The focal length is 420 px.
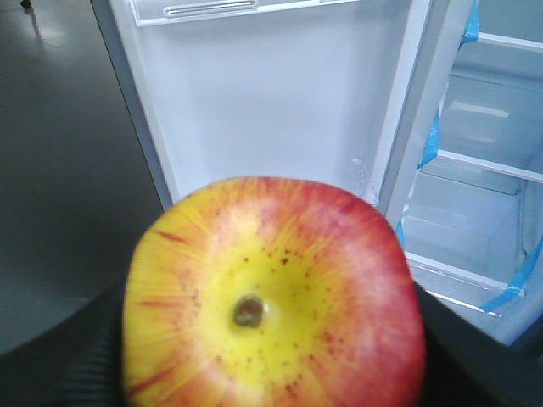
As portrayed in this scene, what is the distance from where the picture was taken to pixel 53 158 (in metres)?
1.846

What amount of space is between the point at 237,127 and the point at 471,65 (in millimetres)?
783

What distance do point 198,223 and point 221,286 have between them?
0.015 m

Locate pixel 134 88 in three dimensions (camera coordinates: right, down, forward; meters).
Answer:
(-0.152, -0.114, 0.472)

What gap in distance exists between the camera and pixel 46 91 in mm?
2199

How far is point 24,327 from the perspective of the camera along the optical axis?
132.6 centimetres

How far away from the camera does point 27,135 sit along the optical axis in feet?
6.439

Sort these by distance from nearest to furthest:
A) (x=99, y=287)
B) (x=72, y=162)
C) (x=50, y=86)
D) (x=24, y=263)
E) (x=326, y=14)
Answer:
(x=326, y=14) → (x=99, y=287) → (x=24, y=263) → (x=72, y=162) → (x=50, y=86)

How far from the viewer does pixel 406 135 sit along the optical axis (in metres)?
0.617

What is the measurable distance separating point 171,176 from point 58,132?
1.671m

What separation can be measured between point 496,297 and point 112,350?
1.086 meters

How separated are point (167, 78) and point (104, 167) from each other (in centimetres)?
145.9

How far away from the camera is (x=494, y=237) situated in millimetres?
1261

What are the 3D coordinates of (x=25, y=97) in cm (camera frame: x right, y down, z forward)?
(-125.7, -47.2, 216.5)

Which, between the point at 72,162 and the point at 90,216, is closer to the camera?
the point at 90,216

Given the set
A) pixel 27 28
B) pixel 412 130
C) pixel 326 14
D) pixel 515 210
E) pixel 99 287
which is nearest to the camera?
pixel 326 14

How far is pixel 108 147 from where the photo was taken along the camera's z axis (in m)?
1.889

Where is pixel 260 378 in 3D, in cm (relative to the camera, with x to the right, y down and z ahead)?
(-0.2, 3.4, 7.6)

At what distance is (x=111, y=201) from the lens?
1.669 m

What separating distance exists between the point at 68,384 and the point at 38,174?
197.1cm

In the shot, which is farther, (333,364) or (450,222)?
(450,222)

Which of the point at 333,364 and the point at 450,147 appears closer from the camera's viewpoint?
the point at 333,364

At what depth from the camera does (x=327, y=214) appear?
9.0 cm
